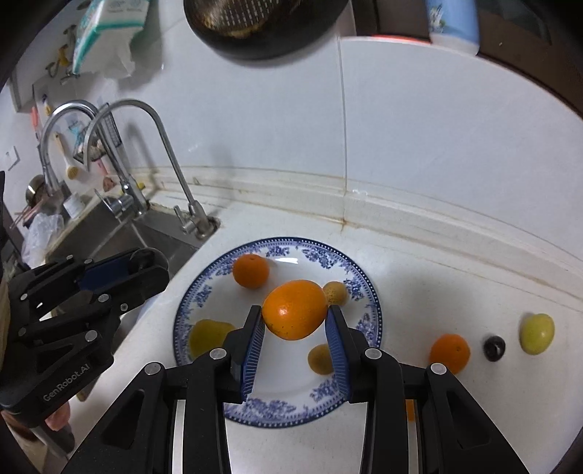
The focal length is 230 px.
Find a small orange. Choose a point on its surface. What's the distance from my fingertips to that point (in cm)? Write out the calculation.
Where the fingertips would meet: at (295, 313), depth ≈ 12.9 cm
Small orange: at (251, 271), depth ≈ 23.7 cm
Ahead = object depth - fingertip depth = 23.7 - 12.9 = 10.8 cm
Right of the fingertips ≈ -4.7 cm
Down from the fingertips ≈ -1.6 cm
Straight-line distance = √(ahead² + right² + down²) = √(10.8² + (-4.7)² + (-1.6)²) = 11.9 cm
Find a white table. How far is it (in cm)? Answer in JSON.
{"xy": [455, 269], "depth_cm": 23.1}
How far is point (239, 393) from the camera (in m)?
0.064
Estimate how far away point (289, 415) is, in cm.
14.7
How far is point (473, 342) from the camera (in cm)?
16.5
